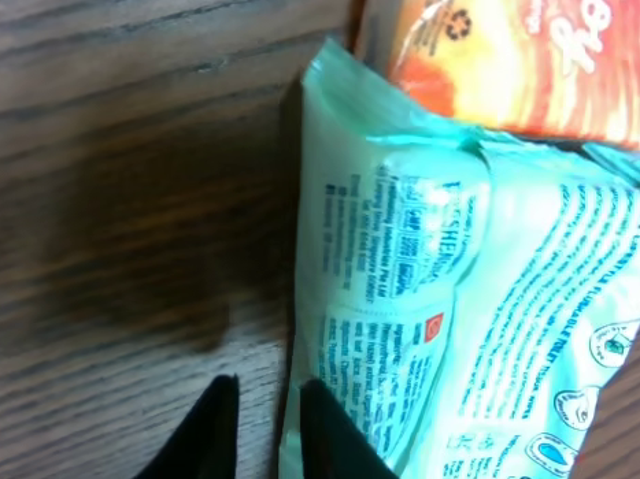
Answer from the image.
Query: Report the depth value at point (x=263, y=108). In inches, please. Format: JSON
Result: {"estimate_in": 3.7}
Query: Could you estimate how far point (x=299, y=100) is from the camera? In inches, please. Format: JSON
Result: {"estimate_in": 3.7}
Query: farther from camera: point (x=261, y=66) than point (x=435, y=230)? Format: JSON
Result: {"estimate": true}
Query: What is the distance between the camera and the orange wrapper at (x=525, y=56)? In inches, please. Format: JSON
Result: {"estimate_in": 3.4}
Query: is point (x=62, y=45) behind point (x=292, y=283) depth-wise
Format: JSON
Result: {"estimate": false}
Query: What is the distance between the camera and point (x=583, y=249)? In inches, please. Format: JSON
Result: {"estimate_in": 3.2}
